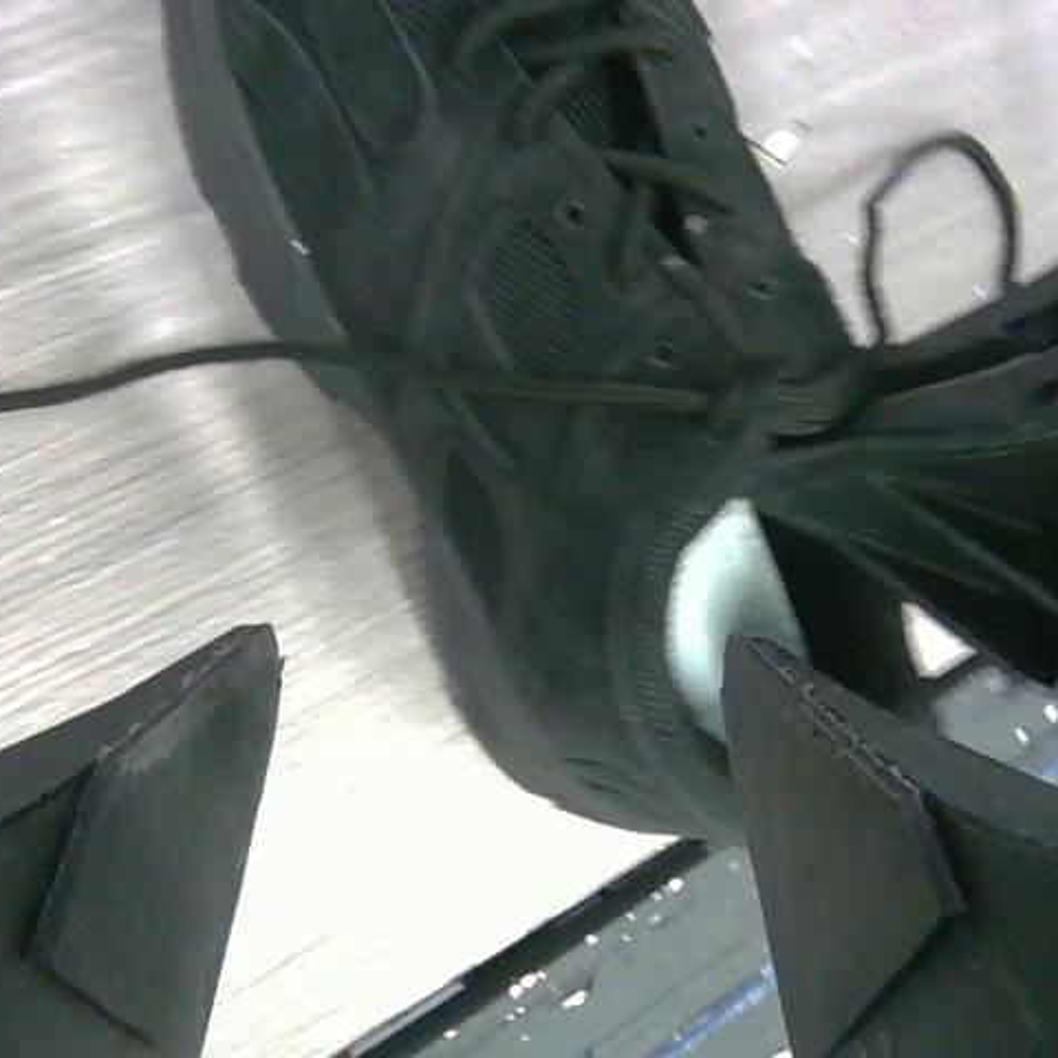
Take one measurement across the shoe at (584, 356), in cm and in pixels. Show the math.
Physical size ≈ 8.6 cm
Edges: (392, 448), (800, 253)
Size in pixels = sqrt((800 - 392)^2 + (448 - 253)^2) = 452 px
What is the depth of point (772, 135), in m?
0.272
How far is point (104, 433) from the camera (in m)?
0.220
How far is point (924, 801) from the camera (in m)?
0.079
